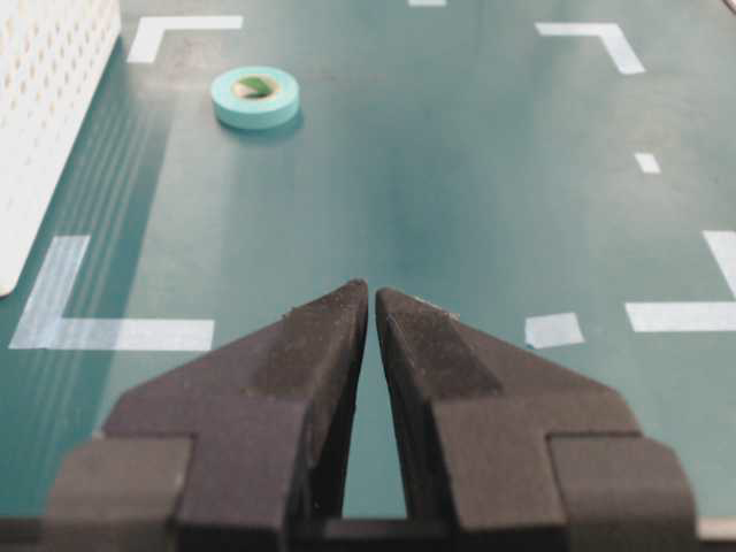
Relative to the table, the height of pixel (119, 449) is 0.200 metres.
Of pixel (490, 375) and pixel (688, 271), pixel (490, 375) is higher.
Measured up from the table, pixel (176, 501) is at 0.201 metres.
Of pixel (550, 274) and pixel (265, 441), pixel (550, 274) is lower.
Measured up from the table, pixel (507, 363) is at 0.191 metres.
